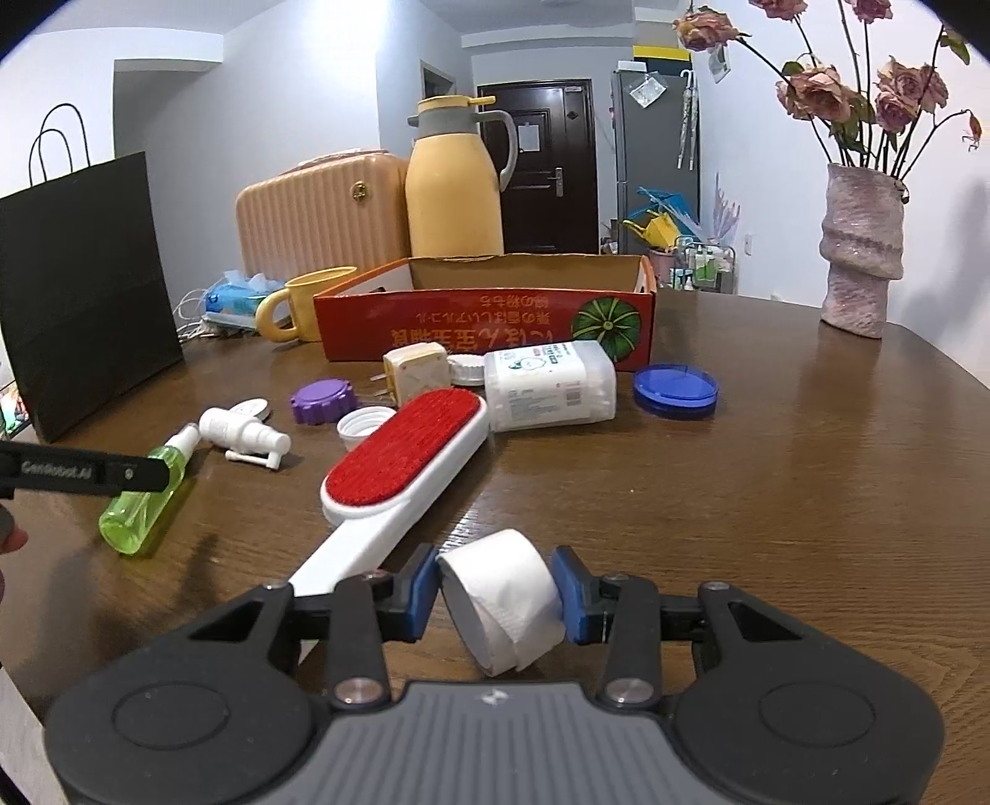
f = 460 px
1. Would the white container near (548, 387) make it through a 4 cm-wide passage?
no
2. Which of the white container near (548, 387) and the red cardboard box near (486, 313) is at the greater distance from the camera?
I'd go with the red cardboard box.
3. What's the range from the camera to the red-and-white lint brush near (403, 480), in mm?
216 mm, roughly.
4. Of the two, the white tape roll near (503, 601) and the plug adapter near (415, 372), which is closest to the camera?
Should be the white tape roll.
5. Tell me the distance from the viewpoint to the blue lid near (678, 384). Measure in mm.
It's 320 mm away.
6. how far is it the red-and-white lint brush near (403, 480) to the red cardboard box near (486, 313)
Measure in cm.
I'd say 22 cm.
